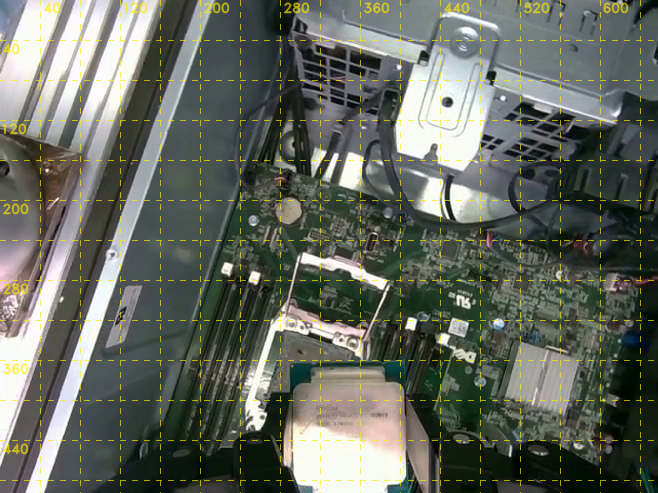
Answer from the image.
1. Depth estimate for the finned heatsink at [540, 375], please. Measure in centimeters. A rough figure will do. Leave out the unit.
28
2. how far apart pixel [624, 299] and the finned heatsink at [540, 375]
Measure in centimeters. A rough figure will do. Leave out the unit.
9
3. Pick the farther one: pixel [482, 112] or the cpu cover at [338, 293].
cpu cover at [338, 293]
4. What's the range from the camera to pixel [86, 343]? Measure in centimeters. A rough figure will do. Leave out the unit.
16
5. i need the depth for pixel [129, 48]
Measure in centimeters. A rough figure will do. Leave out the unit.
34
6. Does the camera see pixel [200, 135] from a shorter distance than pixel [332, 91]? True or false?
true
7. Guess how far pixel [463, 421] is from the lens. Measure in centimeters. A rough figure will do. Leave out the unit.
29
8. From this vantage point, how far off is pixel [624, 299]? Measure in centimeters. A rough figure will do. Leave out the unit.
30
